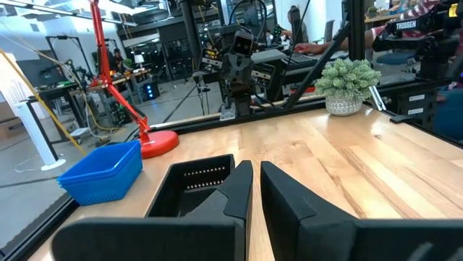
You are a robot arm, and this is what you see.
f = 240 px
Question: In which direction and by how much should the end effector translate sideways to align with the blue basket seen at [97, 181]? Roughly is fine.
Answer: left 26 cm

Question: I need to know whether the black basket seen at [193, 177] is less than 10 cm from the hand's fingertips.
Answer: no

Question: Along the viewing direction, how far away is the blue basket seen at [97, 181]? Roughly is fine.
Answer: 43 cm

